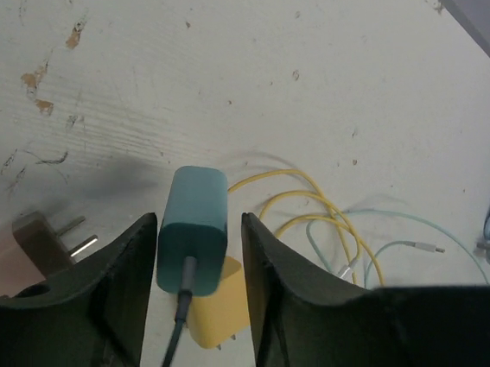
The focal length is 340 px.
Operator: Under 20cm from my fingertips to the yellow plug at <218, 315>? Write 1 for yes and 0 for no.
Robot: 1
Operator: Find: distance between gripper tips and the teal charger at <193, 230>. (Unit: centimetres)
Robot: 2.2
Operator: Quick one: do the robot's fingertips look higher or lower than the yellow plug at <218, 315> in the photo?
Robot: higher
